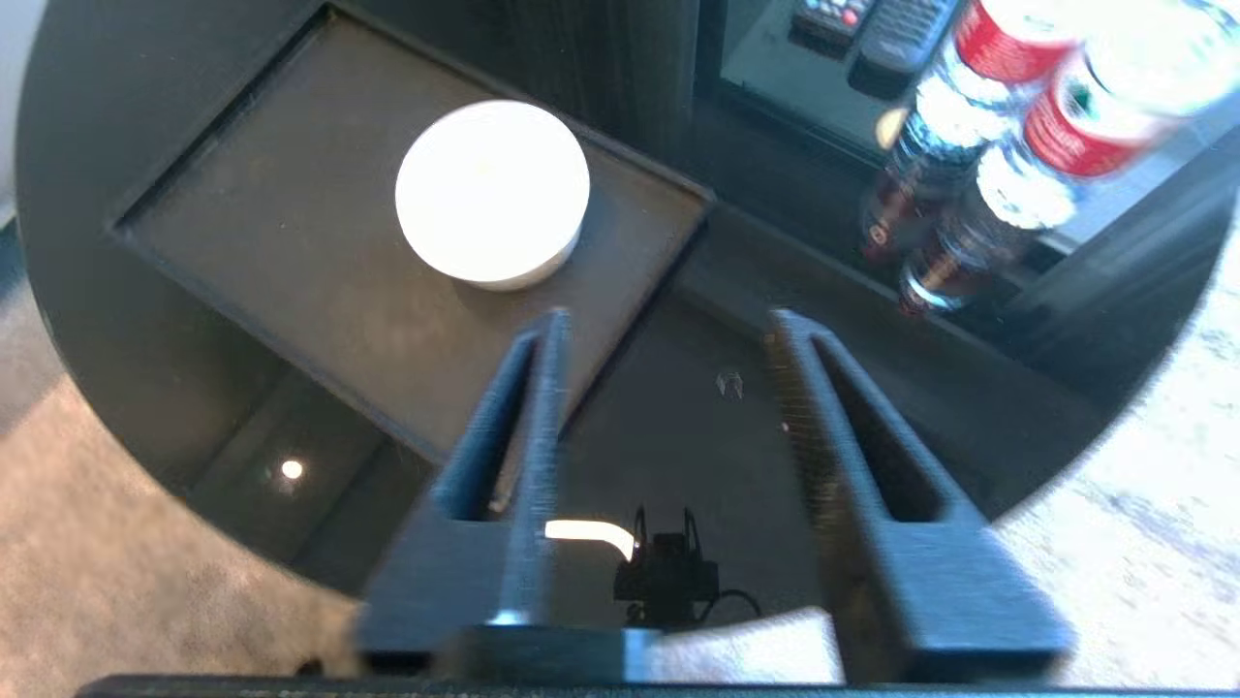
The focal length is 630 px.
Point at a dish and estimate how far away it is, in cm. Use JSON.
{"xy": [493, 195], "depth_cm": 43.3}
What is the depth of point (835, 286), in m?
0.407
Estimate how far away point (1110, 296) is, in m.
0.391
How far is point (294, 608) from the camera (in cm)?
77.2
